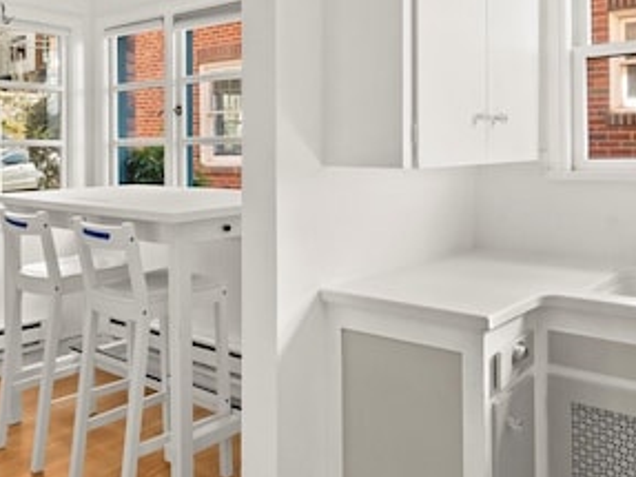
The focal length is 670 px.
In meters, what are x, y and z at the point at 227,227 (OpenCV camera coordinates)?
(-0.34, -0.05, 2.63)

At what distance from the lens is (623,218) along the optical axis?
2.21 meters

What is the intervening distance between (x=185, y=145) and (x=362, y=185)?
234 cm

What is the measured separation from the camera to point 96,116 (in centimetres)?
451

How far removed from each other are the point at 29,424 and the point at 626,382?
9.39 ft

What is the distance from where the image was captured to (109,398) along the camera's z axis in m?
3.86

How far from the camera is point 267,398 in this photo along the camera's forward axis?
1.84 meters

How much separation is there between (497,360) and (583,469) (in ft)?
1.43

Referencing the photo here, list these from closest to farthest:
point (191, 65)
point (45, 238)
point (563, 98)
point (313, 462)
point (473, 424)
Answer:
1. point (473, 424)
2. point (313, 462)
3. point (563, 98)
4. point (45, 238)
5. point (191, 65)

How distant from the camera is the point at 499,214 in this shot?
2503 millimetres

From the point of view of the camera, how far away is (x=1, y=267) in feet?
13.5

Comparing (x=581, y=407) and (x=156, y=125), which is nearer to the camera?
(x=581, y=407)

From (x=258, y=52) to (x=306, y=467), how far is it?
1124 millimetres

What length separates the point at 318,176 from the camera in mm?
1848

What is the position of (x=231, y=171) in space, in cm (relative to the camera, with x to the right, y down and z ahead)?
(-49, -40, 390)

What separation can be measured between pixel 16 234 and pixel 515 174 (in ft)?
6.92

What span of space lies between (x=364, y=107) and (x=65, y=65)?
10.9 feet

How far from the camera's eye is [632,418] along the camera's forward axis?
67.9 inches

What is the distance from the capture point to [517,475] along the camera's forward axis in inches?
70.1

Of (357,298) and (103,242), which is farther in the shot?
(103,242)

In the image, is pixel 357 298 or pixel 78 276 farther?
pixel 78 276

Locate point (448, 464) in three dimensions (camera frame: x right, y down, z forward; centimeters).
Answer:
(32, 54, 171)

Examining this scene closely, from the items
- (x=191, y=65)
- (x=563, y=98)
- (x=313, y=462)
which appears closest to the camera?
(x=313, y=462)
